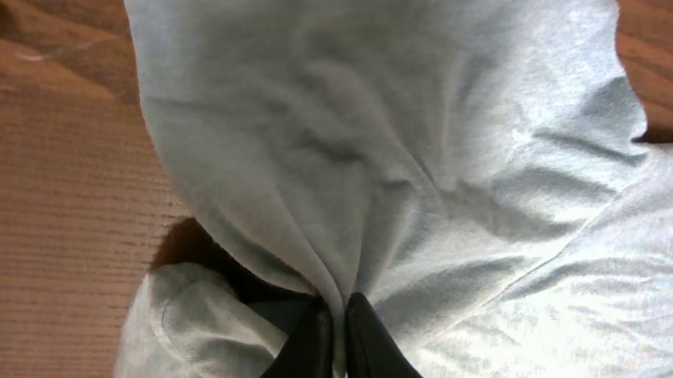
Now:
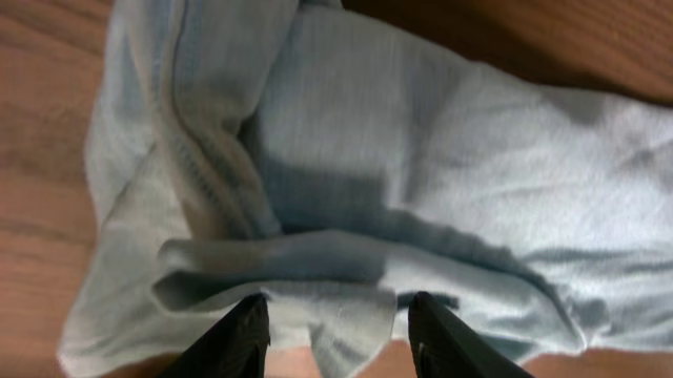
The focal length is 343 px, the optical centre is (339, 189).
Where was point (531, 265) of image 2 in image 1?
out of view
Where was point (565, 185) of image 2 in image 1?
out of view
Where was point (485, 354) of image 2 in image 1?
on the gripper
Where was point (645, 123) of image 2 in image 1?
out of view
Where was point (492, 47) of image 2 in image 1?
out of view
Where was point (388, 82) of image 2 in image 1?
out of view
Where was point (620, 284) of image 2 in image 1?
out of view
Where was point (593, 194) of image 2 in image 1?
out of view
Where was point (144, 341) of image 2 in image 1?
out of view
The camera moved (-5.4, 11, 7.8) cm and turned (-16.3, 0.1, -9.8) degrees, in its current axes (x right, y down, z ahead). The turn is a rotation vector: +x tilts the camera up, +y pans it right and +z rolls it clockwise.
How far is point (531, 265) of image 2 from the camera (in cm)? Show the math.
Same point in image 1: out of view, so can't triangulate
Estimated depth ~ 15.9 cm
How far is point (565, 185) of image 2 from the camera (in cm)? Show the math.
Same point in image 1: out of view, so can't triangulate
Estimated depth ~ 13.8 cm
